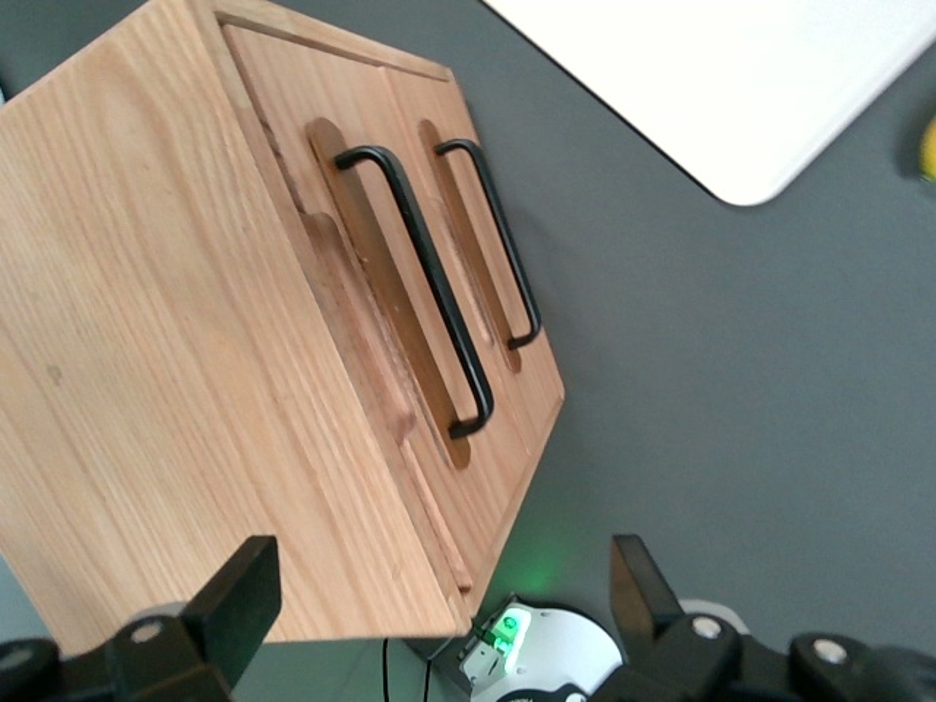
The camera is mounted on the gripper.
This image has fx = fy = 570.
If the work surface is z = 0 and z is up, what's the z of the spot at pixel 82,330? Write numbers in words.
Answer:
Thirteen inches.
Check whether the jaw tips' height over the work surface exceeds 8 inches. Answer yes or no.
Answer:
Yes.
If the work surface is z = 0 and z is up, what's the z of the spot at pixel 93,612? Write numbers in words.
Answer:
Fourteen inches.
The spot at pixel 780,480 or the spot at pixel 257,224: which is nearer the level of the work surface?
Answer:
The spot at pixel 780,480.
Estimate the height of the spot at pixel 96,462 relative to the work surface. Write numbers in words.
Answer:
Thirteen inches.
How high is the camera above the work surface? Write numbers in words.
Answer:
Twenty-two inches.
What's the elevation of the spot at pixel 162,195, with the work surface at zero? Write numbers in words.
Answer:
Thirteen inches.
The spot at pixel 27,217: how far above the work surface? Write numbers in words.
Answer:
Thirteen inches.
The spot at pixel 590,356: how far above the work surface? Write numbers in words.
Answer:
Zero inches.
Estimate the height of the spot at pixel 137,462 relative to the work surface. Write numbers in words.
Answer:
Thirteen inches.
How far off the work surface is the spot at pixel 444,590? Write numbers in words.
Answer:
Thirteen inches.
